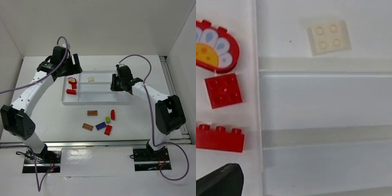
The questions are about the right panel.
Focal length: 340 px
the cream lego near (329, 37) distance from viewpoint ... 0.390 meters
width across the cream lego near (329, 37) ... 0.047 meters
